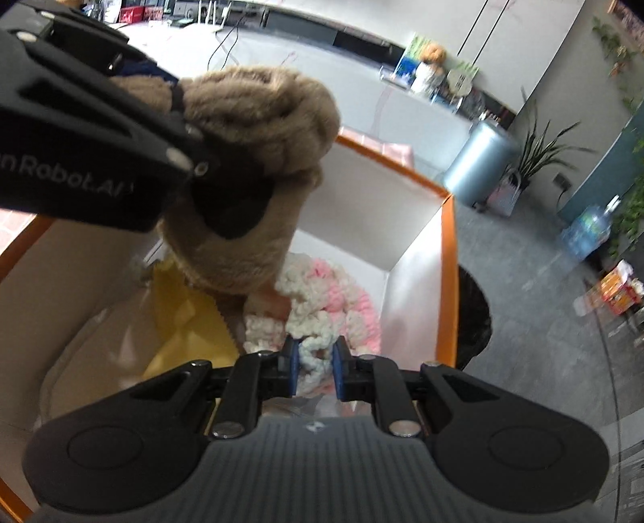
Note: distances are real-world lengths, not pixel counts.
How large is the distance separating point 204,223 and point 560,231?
7.845 feet

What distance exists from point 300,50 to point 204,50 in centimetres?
50.1

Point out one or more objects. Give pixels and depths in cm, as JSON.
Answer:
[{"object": "box", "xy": [449, 258], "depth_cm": 18.2}, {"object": "yellow cloth", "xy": [189, 322], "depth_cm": 16.5}]

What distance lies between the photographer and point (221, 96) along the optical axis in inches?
3.65

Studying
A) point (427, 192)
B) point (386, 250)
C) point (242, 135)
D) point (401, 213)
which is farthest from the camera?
point (386, 250)

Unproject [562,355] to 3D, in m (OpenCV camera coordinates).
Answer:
(1.051, 0.359, 0.940)

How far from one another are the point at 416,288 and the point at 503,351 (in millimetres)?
878

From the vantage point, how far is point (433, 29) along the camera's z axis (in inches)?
42.41

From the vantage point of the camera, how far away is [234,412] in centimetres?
6.1

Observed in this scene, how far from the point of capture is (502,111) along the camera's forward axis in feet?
4.271

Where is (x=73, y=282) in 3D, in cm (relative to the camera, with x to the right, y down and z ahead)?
(-15.1, 0.7, 14.1)

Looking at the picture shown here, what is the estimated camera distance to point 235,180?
113 millimetres

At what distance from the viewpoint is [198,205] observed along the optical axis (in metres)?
0.114

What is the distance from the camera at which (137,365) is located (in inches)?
6.66

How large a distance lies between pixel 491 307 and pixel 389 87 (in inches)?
41.64

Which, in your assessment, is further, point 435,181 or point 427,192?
point 435,181

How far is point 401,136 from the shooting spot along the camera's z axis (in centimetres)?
136.9

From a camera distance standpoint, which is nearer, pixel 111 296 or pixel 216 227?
pixel 216 227
